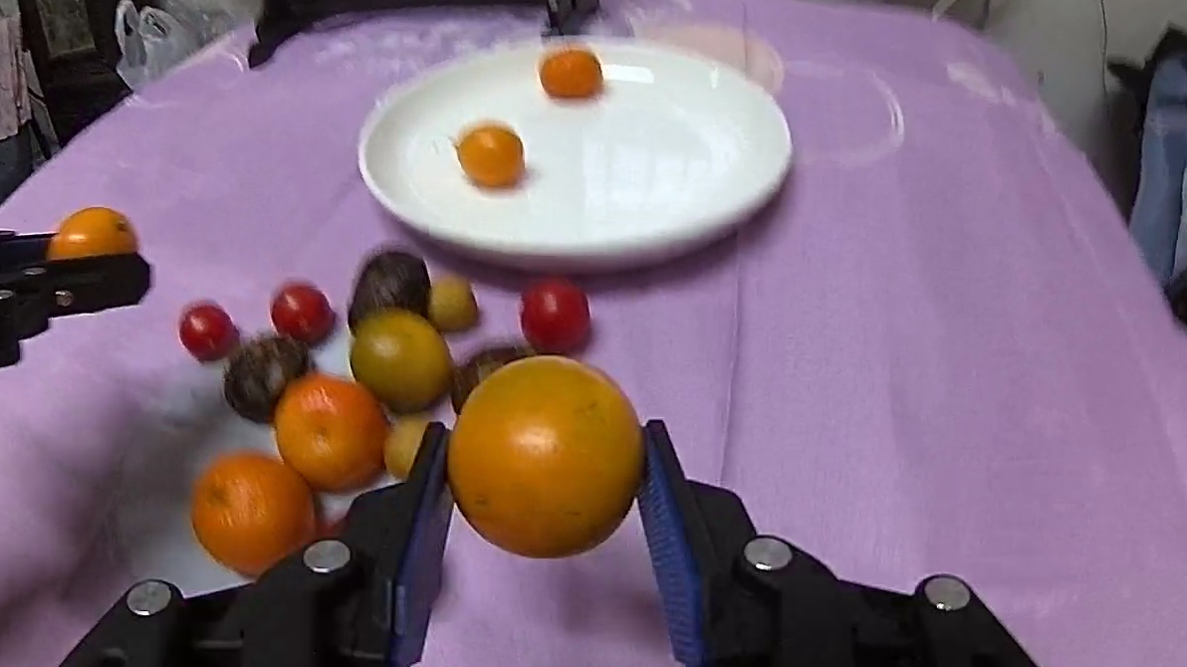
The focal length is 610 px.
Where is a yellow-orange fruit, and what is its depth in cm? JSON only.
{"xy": [546, 455], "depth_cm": 9.5}
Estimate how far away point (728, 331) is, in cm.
26.2
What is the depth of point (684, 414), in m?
0.231
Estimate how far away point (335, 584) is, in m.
0.067
